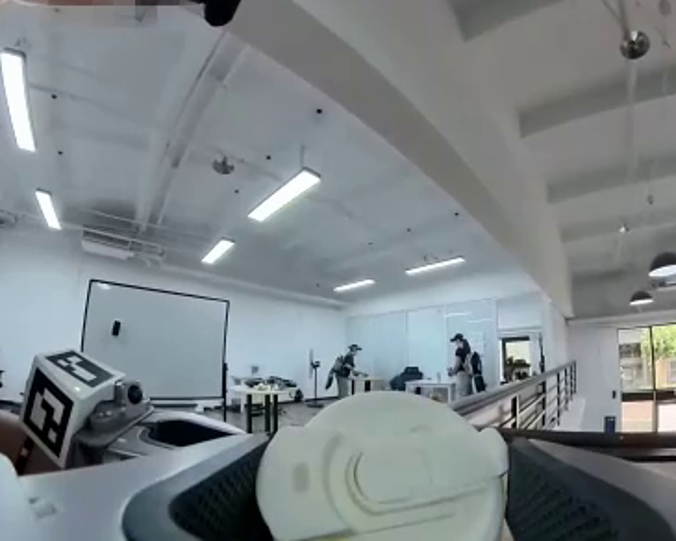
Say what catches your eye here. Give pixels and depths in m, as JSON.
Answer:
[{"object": "lid", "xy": [382, 503], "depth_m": 0.059}]

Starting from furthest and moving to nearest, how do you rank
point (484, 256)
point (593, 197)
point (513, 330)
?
1. point (484, 256)
2. point (513, 330)
3. point (593, 197)

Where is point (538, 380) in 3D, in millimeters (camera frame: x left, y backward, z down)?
(-1860, -2061, 1013)

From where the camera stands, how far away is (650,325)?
3.45m

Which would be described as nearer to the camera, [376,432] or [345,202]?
[376,432]

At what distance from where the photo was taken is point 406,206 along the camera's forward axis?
436.2 centimetres

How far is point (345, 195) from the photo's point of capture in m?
4.24

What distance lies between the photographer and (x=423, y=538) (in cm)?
5.1

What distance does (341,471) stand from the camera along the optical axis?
68 millimetres

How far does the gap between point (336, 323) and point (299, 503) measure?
22.474 feet

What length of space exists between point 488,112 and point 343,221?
3.00 metres

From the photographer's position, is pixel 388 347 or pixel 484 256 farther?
pixel 388 347

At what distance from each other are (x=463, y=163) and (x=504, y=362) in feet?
14.93

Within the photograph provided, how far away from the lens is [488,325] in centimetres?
467.2

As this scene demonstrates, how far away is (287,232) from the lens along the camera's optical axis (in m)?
5.42

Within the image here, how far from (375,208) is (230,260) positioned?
317.7cm

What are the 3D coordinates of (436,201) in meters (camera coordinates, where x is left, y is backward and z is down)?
(-1.483, -4.123, -1.106)

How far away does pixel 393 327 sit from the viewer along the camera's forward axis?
6042 mm
